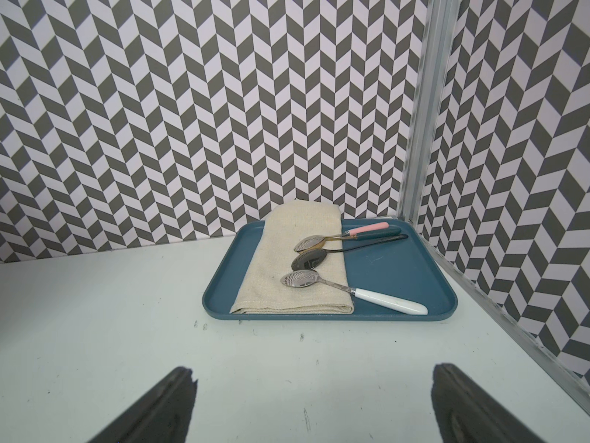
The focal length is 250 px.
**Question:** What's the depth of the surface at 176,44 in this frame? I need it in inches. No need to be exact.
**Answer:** Close to 14 in.

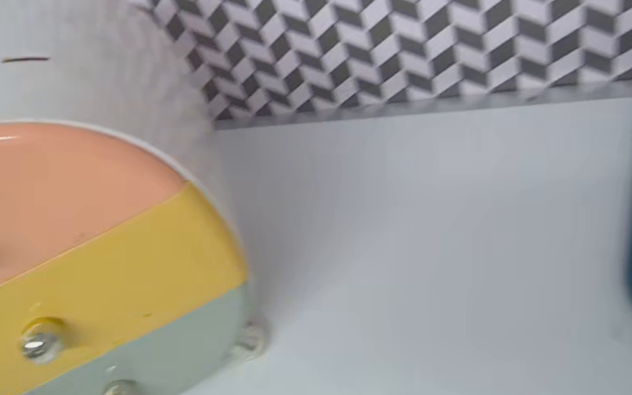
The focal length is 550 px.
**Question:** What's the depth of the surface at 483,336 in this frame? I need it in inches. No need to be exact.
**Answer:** Close to 14 in.

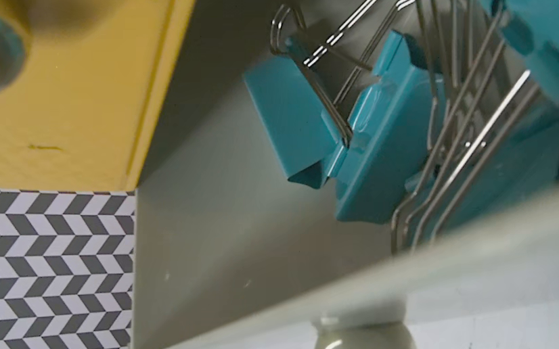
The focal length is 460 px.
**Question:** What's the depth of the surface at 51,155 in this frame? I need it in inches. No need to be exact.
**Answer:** Close to 5 in.

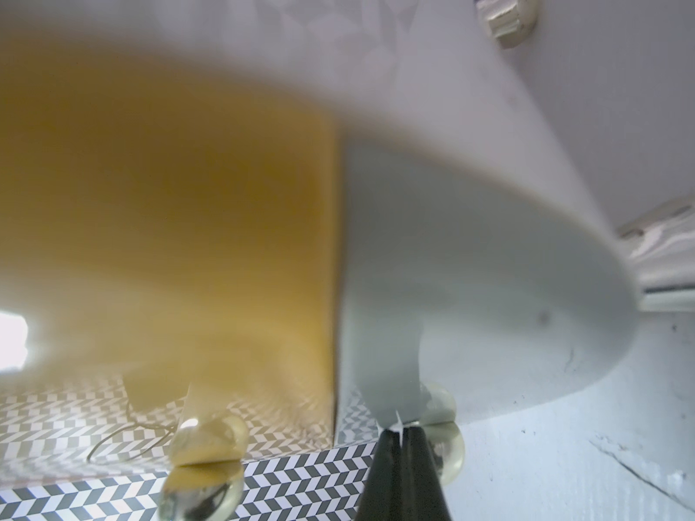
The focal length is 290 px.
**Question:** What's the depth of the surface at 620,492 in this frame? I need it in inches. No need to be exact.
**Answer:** Close to 3 in.

